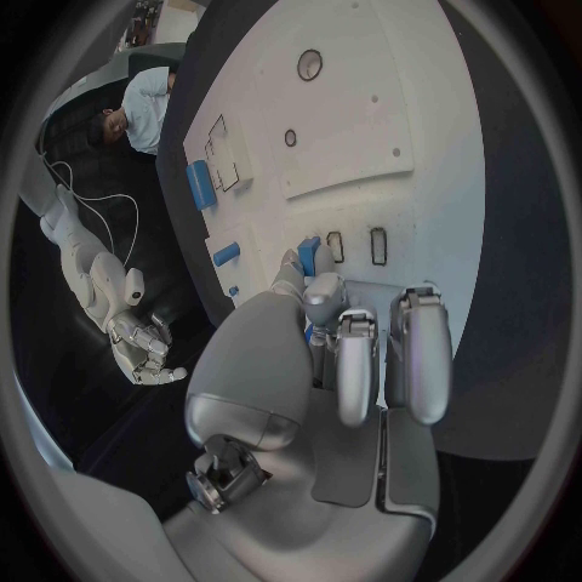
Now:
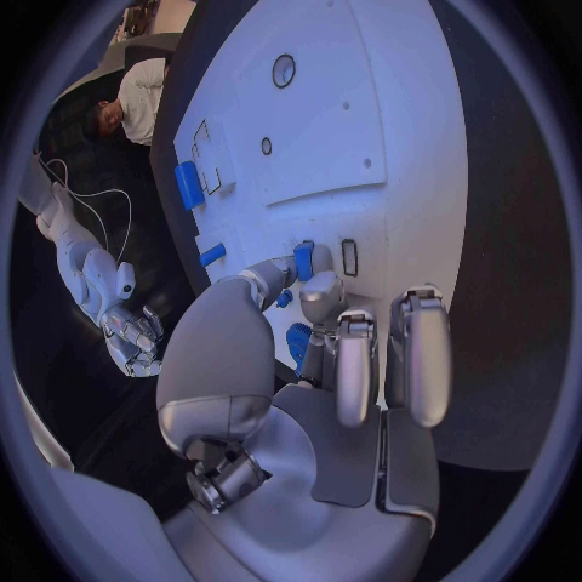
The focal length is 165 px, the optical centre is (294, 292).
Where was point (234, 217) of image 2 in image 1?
[250, 215]
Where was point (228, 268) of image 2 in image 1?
[242, 268]
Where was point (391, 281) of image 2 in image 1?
[418, 269]
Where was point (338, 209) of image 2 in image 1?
[366, 198]
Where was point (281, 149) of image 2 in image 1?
[307, 141]
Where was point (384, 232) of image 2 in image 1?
[412, 219]
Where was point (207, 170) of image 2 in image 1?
[223, 167]
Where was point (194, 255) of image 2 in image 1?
[203, 258]
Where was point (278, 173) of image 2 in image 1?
[302, 165]
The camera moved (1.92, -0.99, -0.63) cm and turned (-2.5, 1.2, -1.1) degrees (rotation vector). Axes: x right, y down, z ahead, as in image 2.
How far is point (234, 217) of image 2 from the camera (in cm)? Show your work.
Match in image 1: (250, 215)
Lens distortion: too large to triangulate
Depth ~ 19.3 cm
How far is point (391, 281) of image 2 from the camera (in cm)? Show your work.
Match in image 1: (418, 269)
Lens distortion: too large to triangulate
Depth ~ 11.0 cm
